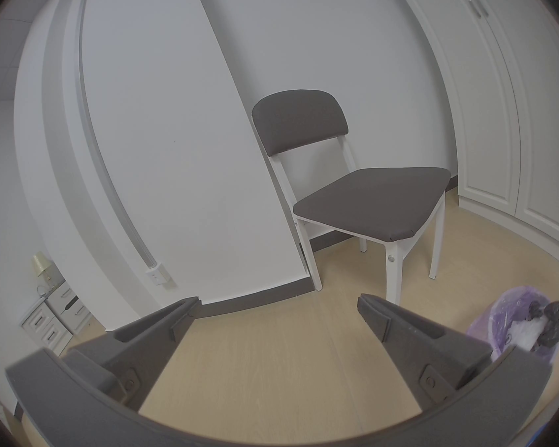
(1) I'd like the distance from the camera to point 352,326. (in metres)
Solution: 0.531 metres.
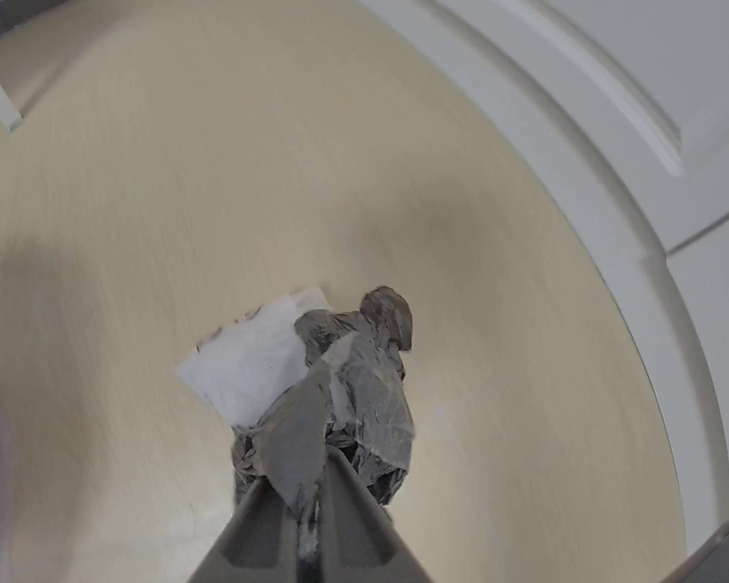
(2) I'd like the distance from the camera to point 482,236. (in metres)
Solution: 0.293 metres.
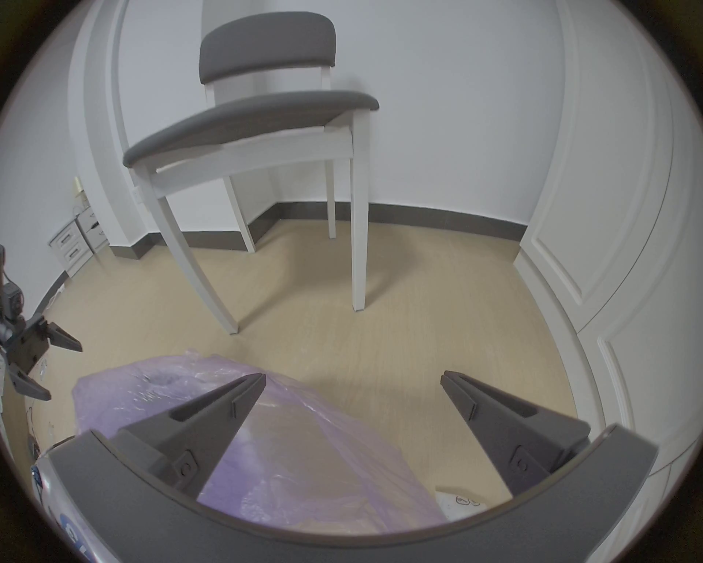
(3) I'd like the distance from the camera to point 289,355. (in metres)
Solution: 0.395 metres.
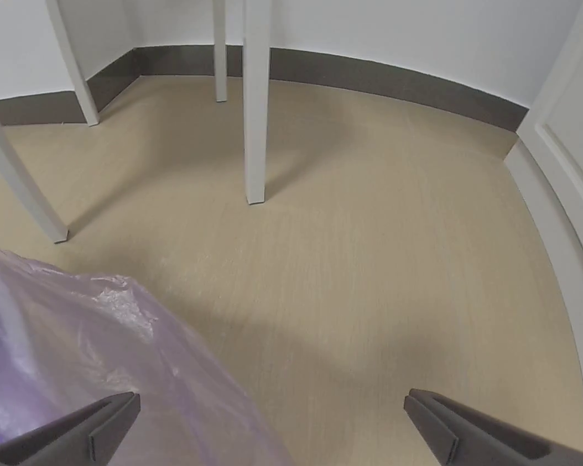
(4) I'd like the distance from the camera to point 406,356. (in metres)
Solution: 0.330 metres.
